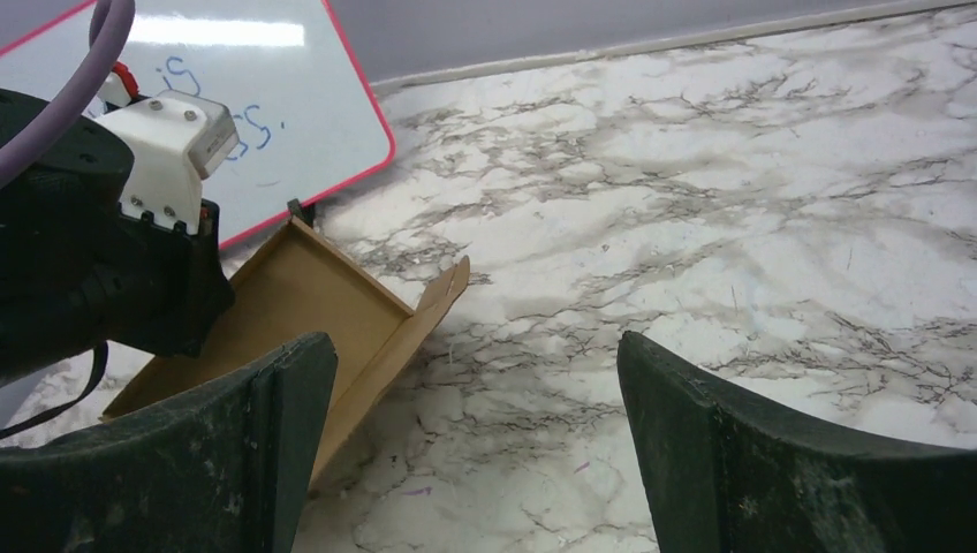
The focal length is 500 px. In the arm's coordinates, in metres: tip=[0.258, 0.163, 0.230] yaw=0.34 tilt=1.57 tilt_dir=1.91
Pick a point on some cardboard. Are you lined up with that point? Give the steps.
Cardboard: pixel (307, 293)
Spot straight below the gripper: (603, 523)
Error right in the picture ≈ -0.189 m
Error up in the picture ≈ 0.158 m
Picture right, in the arm's axes = (cos(yaw), sin(yaw)) = (cos(0.34), sin(0.34)) = (0.943, 0.333)
Picture up, in the arm's axes = (-sin(yaw), cos(yaw)) = (-0.333, 0.943)
Move = error right × picture right + error up × picture up = -0.189 × (0.943, 0.333) + 0.158 × (-0.333, 0.943) = (-0.231, 0.086) m
Target = tip + move = (0.258, 0.163) + (-0.231, 0.086) = (0.027, 0.249) m
Distance to move = √((-0.231)² + 0.086²) = 0.246 m
Lined up (within 0.02 m)? 0.246 ≥ 0.02, so no
